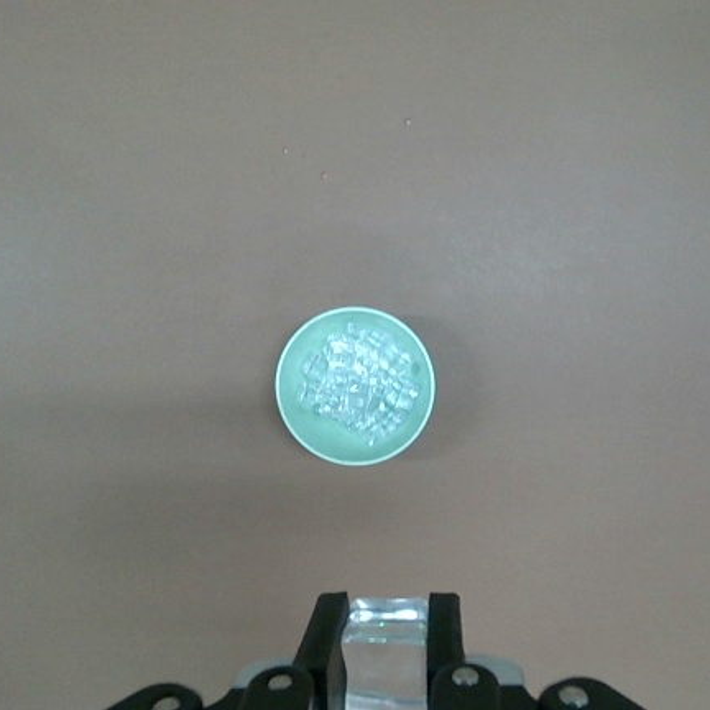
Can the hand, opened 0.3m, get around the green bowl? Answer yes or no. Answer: Yes.
